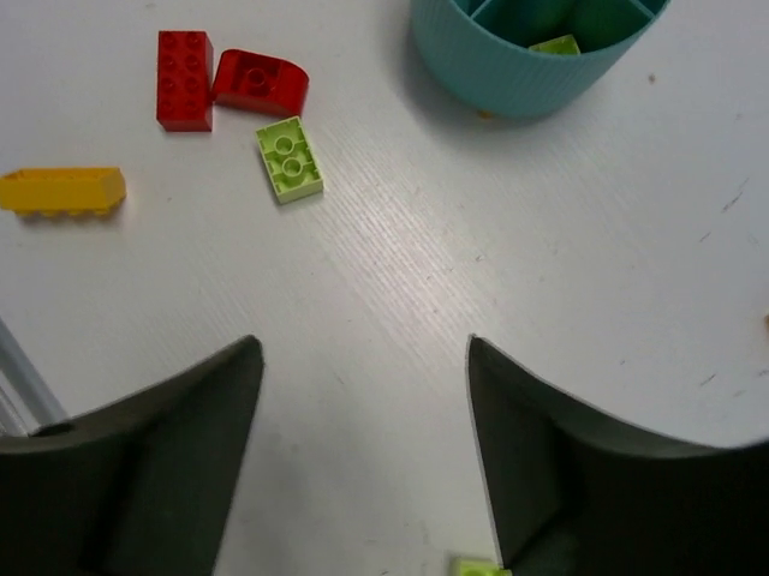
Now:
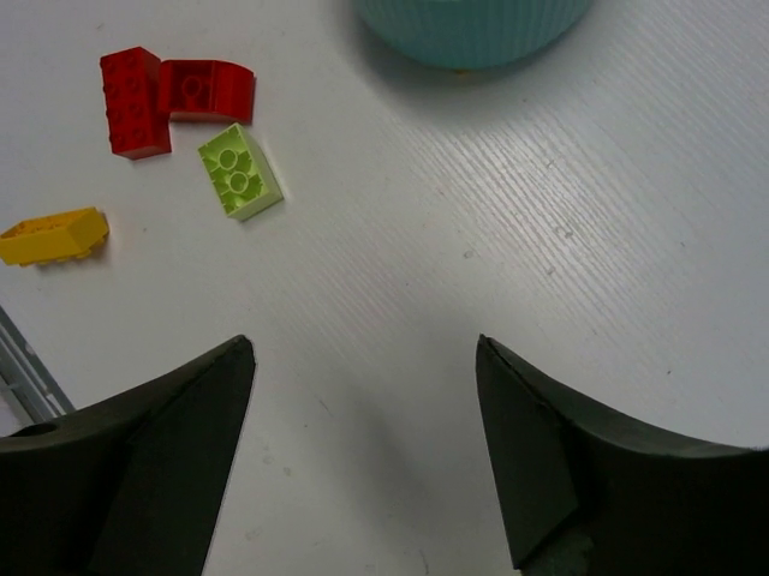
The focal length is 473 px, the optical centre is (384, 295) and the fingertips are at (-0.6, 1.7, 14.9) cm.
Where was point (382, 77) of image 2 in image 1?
[420, 107]
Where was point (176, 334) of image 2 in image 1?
[188, 306]
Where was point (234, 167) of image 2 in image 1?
[290, 153]
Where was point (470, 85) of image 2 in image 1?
[490, 129]
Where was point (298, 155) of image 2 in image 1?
[341, 156]
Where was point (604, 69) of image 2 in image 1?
[585, 137]
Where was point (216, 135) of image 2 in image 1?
[275, 122]
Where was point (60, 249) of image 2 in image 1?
[78, 201]
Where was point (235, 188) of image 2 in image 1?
[288, 172]
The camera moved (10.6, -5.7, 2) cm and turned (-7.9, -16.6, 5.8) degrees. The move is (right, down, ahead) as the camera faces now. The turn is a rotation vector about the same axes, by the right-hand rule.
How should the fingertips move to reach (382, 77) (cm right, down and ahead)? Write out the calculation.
Same point in image 1: (420, 107)
Lens distortion: small
Without the rotation = (420, 107) rotated by (7.9, 16.6, -5.8) degrees = (547, 0)
Disparity in x = 547 - 382 = 165 px
Pixels from centre = 547 - 384 = 163 px
Depth = (focal length × move right - pixels from centre × move ahead) / disparity = (473 × 10.6 - 163 × 2) / 165 = (5013.8 - 326) / 165 = 4687.8 / 165 = 28.4 cm
Right of the camera = (x - centre x) × depth / focal length = (382 - 384) × 28.4 / 473 = -0.1 cm
Down from the camera = (y - centre y) × depth / focal length = (77 - 295) × 28.4 / 473 = -13.1 cm
Offset = (right, down, depth) - fingertips = (-0.1, -13.1, 28.4) - (-0.6, 1.7, 14.9) = (0.5, -14.8, 13.5) cm
Would the fingertips close on that exact spot? no
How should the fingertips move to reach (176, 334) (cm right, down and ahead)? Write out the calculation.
Same point in image 1: (188, 306)
Lens distortion: small
Without the rotation = (188, 306) rotated by (7.9, 16.6, -5.8) degrees = (333, 254)
Disparity in x = 333 - 176 = 157 px
Pixels from centre = 333 - 384 = -51 px
Depth = (focal length × move right - pixels from centre × move ahead) / disparity = (473 × 10.6 - (-51) × 2) / 157 = (5013.8 - (-102)) / 157 = 5115.8 / 157 = 32.6 cm
Right of the camera ≈ -14.5 cm
Down from the camera ≈ 2.7 cm
Offset = (right, down, depth) - fingertips = (-14.5, 2.7, 32.6) - (-0.6, 1.7, 14.9) = (-13.9, 1.0, 17.7) cm
Would the fingertips close on that exact spot? no
